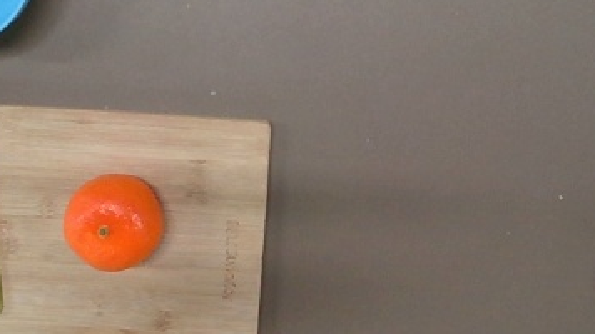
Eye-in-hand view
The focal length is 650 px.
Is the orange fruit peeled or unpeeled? The orange fruit is unpeeled.
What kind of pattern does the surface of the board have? The board has a light wood-grain pattern with streaks running along it.
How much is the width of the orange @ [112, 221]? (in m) About 0.08m.
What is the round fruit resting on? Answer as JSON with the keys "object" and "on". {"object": "round fruit", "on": "wooden cutting board"}
